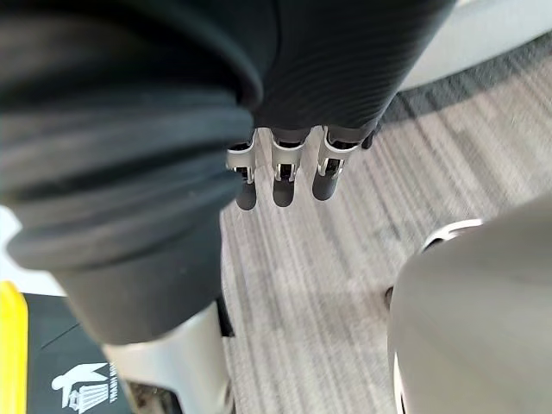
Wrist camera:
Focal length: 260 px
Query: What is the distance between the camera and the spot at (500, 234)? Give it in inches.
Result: 5.4 inches
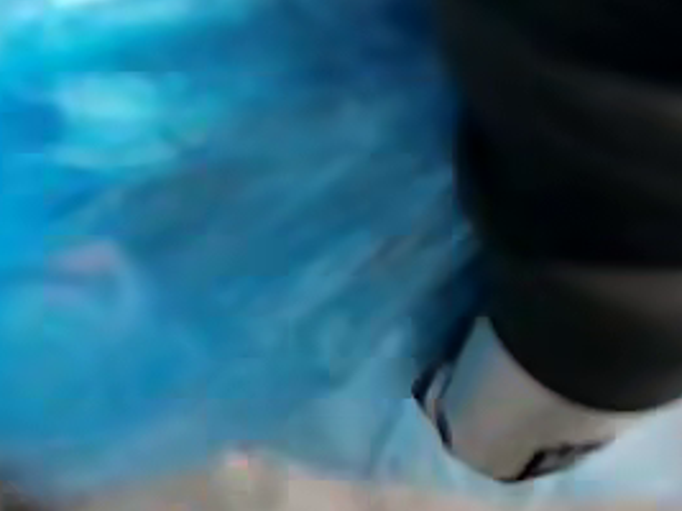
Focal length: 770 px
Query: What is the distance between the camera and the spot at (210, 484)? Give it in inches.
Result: 25.3 inches
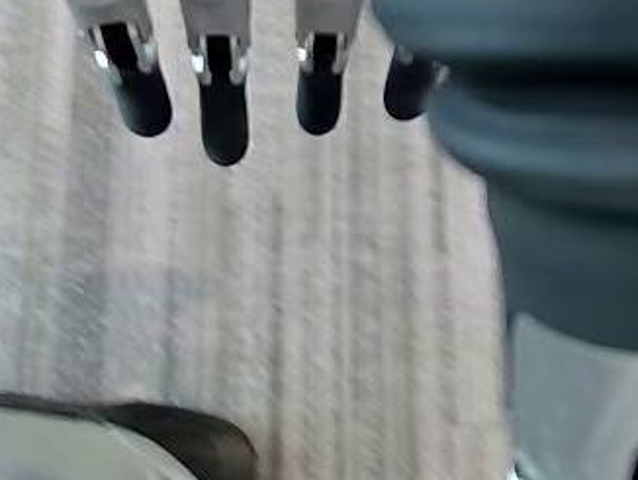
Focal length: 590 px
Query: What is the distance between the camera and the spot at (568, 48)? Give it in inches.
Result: 1.6 inches
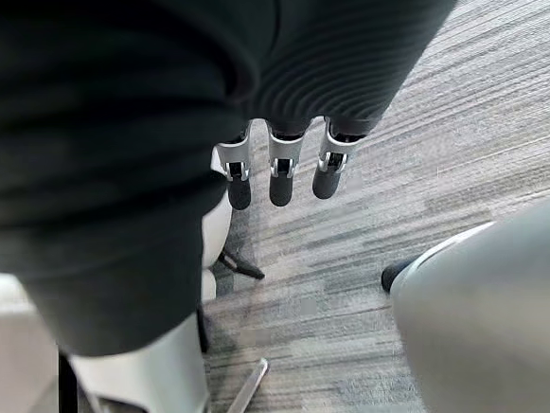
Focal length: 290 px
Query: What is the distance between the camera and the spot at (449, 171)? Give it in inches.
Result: 21.1 inches
